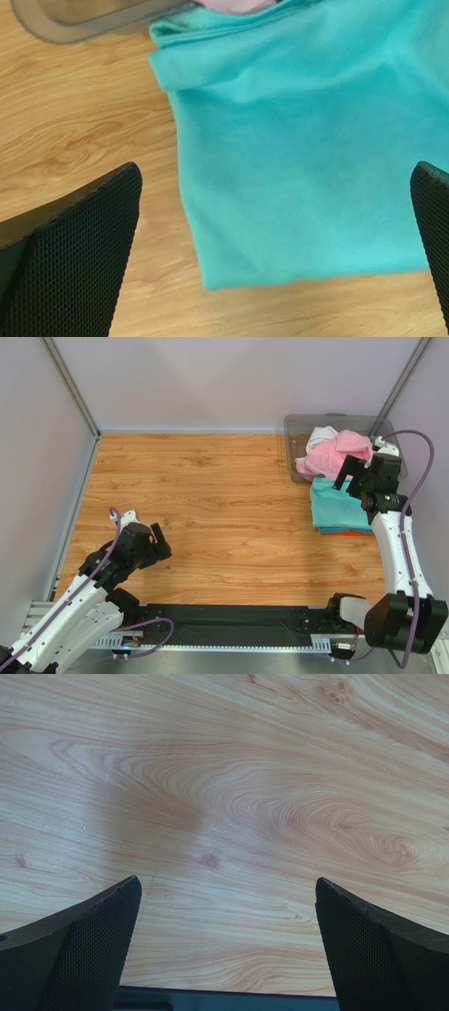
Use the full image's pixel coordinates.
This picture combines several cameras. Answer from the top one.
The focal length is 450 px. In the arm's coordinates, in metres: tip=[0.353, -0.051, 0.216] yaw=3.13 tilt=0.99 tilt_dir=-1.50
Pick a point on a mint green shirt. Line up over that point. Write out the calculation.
Mint green shirt: at (364, 127)
Where the gripper would land: (310, 163)
Offset right in the picture ≈ 0.036 m
Offset up in the picture ≈ 0.023 m
Picture right, in the arm's axes = (cos(yaw), sin(yaw)) = (cos(3.13), sin(3.13)) = (-1.000, 0.012)
Picture up, in the arm's axes = (-sin(yaw), cos(yaw)) = (-0.012, -1.000)
Move = offset right · picture right + offset up · picture up = 0.036 · (-1.000, 0.012) + 0.023 · (-0.012, -1.000) = (-0.036, -0.023) m
Target = tip + move = (0.353, -0.051) + (-0.036, -0.023) = (0.317, -0.074) m
Length of the move = √((-0.036)² + (-0.023)²) = 0.043 m
Already lined up (within 0.02 m)? 0.043 ≥ 0.02, so no
